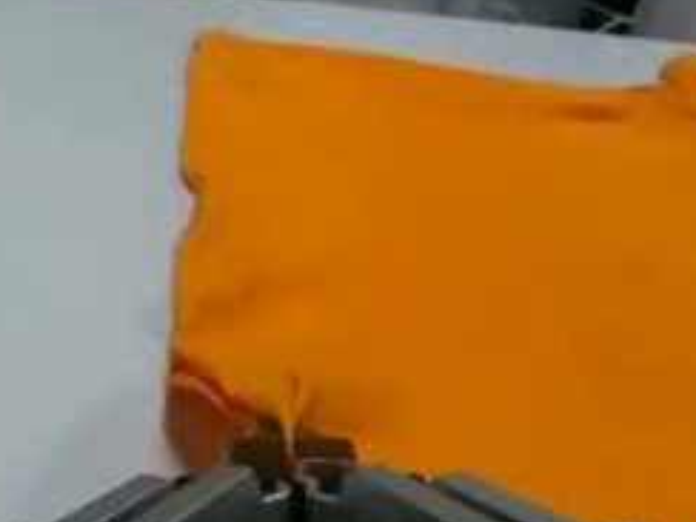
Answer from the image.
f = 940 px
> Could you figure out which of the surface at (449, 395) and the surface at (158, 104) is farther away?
The surface at (158, 104).
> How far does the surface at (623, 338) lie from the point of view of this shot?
38.2 cm.
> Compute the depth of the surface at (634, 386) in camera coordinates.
35.6 cm.
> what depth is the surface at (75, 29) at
57.5 cm.
